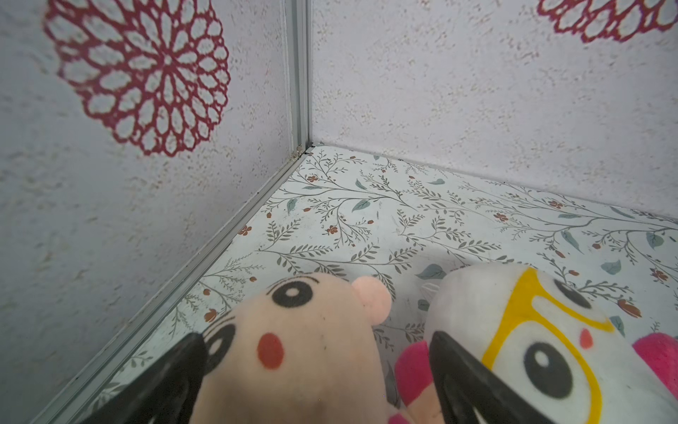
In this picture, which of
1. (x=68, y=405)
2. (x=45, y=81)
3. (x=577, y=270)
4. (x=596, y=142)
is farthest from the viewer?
(x=596, y=142)

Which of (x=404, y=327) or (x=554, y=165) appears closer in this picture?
(x=404, y=327)

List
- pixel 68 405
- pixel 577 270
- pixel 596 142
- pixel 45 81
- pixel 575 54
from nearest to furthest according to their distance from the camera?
pixel 45 81
pixel 68 405
pixel 577 270
pixel 575 54
pixel 596 142

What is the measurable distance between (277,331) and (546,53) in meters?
0.416

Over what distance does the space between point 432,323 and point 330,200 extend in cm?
19.7

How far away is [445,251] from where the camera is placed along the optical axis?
0.859 ft

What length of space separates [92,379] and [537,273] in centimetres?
35.0

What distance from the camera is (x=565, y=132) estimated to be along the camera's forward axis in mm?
325

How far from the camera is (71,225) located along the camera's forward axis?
0.188 meters

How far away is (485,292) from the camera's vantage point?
14.4cm

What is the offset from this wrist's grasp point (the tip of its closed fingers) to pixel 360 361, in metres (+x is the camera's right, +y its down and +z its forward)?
(0.017, 0.015, 0.013)

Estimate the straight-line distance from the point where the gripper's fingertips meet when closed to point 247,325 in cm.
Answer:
4.1

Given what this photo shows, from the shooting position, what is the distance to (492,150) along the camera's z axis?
0.371 meters

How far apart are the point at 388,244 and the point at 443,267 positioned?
0.193ft

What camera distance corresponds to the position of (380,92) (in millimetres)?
386

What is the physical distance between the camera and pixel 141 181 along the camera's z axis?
0.228m

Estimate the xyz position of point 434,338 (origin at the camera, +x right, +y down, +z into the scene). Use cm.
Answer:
(4.2, 4.5, 8.9)

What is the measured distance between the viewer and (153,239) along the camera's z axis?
0.828ft

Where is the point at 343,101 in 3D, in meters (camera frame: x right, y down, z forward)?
(0.035, -0.178, 0.417)

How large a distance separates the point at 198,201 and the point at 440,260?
0.288m

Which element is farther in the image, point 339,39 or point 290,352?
point 339,39

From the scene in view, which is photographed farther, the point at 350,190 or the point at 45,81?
the point at 350,190

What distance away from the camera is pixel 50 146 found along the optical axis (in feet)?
0.546

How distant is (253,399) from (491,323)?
0.418ft

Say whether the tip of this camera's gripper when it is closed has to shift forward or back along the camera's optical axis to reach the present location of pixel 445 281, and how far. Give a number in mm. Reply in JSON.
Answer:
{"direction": "forward", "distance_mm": 75}

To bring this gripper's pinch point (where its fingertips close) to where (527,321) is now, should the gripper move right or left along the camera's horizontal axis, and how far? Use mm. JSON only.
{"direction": "right", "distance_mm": 109}

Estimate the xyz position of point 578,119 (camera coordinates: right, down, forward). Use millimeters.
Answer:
(337, -112, 312)
